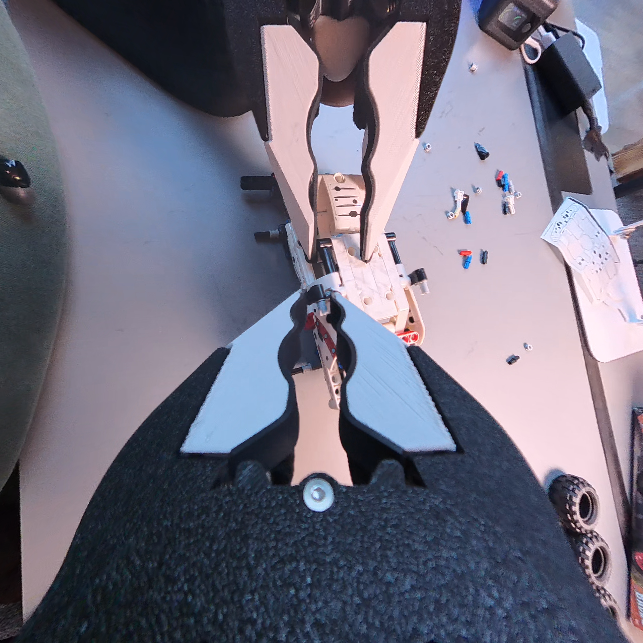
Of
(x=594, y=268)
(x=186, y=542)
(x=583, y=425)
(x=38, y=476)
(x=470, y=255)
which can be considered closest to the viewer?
(x=186, y=542)

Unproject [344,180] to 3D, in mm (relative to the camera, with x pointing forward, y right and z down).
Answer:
(180, 15, -94)

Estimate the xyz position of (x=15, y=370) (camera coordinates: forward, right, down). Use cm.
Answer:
(14.2, -16.1, 2.6)

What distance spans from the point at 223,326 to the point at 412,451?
180 mm

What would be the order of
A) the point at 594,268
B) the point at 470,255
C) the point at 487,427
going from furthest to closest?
the point at 594,268, the point at 470,255, the point at 487,427

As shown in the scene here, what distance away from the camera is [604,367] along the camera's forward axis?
38.2cm

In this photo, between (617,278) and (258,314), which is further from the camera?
(617,278)

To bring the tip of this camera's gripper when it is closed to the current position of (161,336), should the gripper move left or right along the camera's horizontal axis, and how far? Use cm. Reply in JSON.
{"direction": "left", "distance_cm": 11.6}

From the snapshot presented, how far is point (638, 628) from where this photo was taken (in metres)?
0.32

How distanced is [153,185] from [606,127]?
1.54 metres

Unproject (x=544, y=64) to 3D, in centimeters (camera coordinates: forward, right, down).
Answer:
(41.2, 34.0, -39.2)

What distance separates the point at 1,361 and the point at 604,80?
11.196 ft

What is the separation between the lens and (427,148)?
1.018ft

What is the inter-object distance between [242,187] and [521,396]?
373mm

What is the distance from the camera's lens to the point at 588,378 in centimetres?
36.6

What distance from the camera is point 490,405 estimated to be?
0.30 meters

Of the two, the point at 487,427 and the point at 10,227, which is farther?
the point at 10,227

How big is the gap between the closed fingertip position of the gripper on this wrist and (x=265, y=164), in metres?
0.16

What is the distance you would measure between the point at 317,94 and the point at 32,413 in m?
0.23

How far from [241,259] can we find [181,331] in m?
0.07

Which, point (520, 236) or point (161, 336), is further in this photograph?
point (520, 236)

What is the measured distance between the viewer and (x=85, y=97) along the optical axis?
198 millimetres

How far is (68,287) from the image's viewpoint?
0.18 m

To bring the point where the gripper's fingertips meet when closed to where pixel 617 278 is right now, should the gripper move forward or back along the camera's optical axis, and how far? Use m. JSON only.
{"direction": "forward", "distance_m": 0.245}

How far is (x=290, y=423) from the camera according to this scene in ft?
0.23

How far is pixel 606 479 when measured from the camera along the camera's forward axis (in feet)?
1.16

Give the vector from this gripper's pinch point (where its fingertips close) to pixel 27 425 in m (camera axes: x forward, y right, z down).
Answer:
(0.001, -0.168, 0.074)
